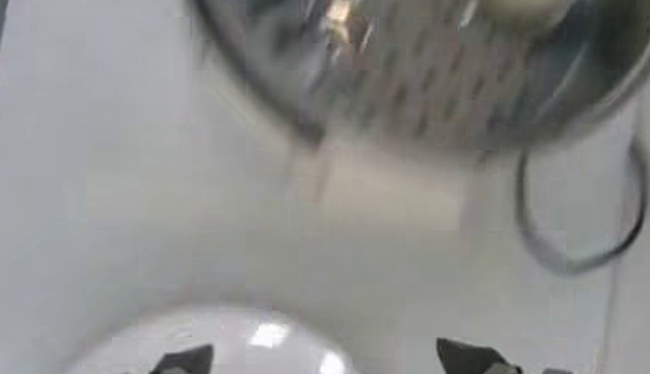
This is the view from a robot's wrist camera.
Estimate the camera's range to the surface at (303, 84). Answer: 32.6 cm
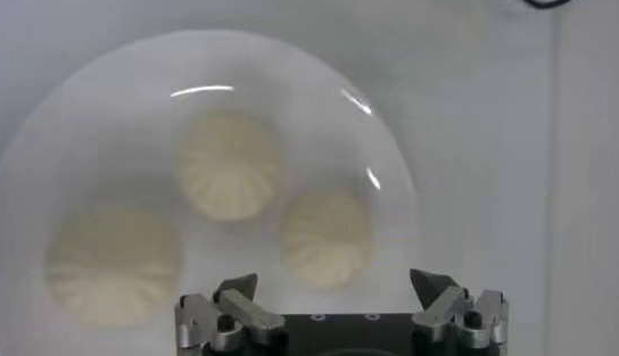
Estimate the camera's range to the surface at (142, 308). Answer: 26.7 cm
